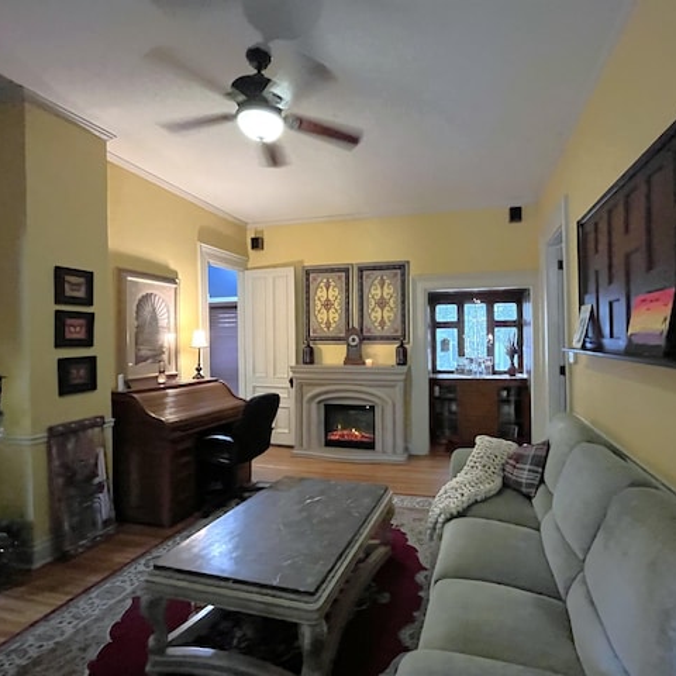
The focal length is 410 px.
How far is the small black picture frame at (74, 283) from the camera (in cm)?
275.6
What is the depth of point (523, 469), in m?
2.422
